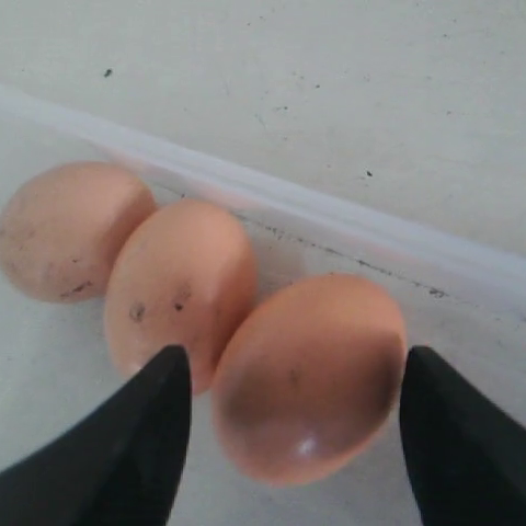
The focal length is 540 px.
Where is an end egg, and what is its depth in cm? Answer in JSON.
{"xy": [308, 378], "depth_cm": 11.4}
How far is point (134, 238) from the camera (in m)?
0.144
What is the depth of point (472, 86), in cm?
16.4
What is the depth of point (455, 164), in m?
0.160
